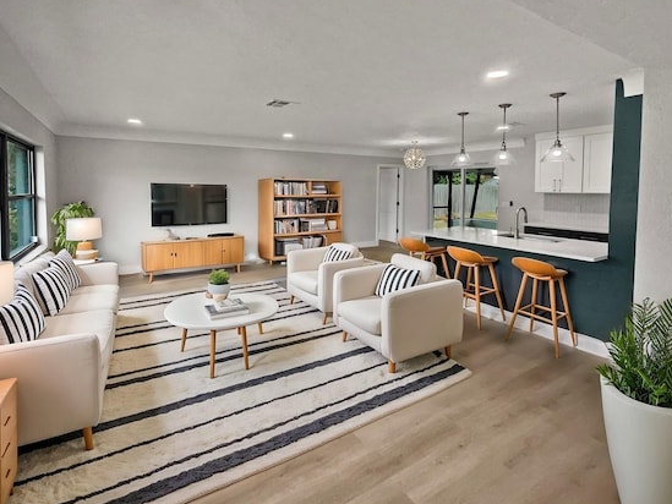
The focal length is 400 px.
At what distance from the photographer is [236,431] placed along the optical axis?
2.39 meters

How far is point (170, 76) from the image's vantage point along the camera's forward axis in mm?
3503

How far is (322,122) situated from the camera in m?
5.71

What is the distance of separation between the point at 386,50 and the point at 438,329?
2103 millimetres

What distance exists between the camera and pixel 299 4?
2.18 meters

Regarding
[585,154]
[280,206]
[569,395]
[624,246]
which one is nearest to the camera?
[569,395]

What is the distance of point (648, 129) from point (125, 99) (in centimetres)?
460

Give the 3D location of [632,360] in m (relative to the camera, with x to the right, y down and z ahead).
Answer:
(1.33, 0.48, 1.77)

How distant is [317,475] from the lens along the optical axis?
2.03m

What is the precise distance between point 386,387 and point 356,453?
747 mm

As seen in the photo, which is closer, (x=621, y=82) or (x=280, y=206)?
(x=621, y=82)

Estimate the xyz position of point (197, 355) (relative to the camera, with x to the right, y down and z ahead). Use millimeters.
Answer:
(-1170, 877, 3420)

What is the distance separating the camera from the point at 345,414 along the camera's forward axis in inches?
101

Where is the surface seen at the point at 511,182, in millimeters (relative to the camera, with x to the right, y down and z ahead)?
(3180, -1253, 7304)

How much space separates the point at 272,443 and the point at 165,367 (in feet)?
4.47

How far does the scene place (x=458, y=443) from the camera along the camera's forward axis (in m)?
2.26

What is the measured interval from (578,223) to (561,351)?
11.9 feet

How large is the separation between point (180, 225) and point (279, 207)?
173 cm

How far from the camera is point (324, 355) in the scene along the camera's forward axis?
3.43 meters

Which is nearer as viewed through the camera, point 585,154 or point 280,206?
point 585,154

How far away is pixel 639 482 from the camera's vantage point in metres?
1.67

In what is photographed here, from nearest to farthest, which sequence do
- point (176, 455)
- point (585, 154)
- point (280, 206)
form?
point (176, 455), point (585, 154), point (280, 206)

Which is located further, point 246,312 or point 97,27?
point 246,312
